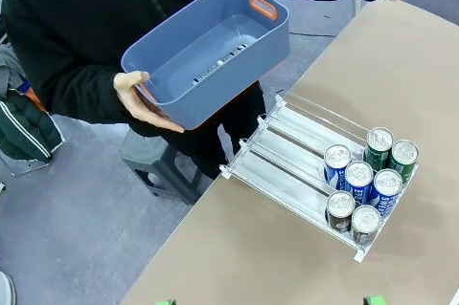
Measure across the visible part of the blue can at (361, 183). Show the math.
Physical size ≈ 4.9 cm
Edges: (345, 183), (372, 183)
Apparent size = 372 − 345 = 27 px
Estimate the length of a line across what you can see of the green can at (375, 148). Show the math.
Physical size ≈ 4.4 cm
Edges: (367, 148), (390, 150)
Apparent size = √((390 − 367)² + (150 − 148)²) = 23 px
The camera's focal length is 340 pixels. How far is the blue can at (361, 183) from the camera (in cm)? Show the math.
Distance = focal length × physical size / apparent size = 340 × 4.9 / 27 = 61.7 cm
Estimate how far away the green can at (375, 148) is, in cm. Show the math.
Distance = focal length × physical size / apparent size = 340 × 4.4 / 23 = 65.0 cm
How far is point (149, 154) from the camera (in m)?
1.465
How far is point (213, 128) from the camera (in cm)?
106.5
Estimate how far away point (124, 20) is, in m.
0.586
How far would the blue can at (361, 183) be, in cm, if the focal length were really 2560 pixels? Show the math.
Distance = focal length × physical size / apparent size = 2560 × 4.9 / 27 = 464.6 cm
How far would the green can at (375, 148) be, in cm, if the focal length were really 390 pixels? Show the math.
Distance = focal length × physical size / apparent size = 390 × 4.4 / 23 = 74.6 cm
